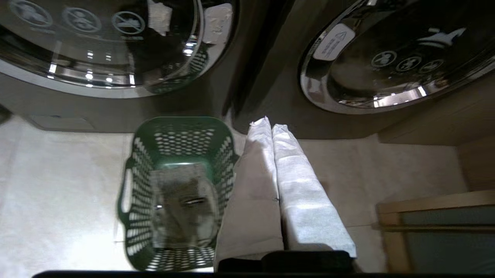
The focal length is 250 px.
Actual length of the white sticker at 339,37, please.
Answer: Around 8.9 centimeters
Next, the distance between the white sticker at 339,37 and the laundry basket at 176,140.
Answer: Around 55.7 centimeters
